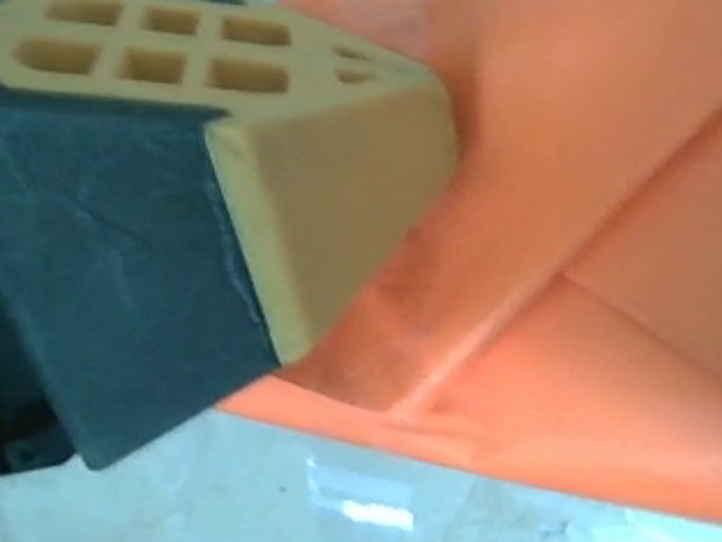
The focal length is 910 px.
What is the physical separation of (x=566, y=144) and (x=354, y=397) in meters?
0.05

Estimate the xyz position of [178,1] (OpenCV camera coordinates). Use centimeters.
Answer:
(-2.7, -4.0, 13.6)

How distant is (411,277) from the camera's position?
134 millimetres

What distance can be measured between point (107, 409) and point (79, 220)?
0.03m

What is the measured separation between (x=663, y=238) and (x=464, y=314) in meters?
0.03

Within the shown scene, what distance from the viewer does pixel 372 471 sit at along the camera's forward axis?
0.36m

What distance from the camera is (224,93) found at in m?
0.11

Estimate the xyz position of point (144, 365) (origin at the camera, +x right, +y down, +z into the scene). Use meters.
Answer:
(-0.029, 0.012, 0.118)

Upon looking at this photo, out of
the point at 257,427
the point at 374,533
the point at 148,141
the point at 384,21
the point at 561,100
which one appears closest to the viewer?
the point at 148,141

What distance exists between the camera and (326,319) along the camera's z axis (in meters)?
0.12

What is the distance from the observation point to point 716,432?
0.11 metres

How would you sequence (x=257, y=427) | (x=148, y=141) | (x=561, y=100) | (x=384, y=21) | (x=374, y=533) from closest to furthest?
(x=148, y=141)
(x=561, y=100)
(x=384, y=21)
(x=374, y=533)
(x=257, y=427)

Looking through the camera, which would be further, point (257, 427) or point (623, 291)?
point (257, 427)

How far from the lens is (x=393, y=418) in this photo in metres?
0.14

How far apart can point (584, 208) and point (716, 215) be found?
15 millimetres

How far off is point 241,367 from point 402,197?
32mm

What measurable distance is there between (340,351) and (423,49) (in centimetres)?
4.7

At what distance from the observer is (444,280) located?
13.0cm

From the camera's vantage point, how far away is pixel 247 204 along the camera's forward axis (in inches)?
4.20

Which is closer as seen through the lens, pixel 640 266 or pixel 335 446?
pixel 640 266

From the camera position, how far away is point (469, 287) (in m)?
0.13

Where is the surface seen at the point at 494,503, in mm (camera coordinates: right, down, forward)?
(47, 83, 321)

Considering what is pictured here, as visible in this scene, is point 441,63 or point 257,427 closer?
point 441,63
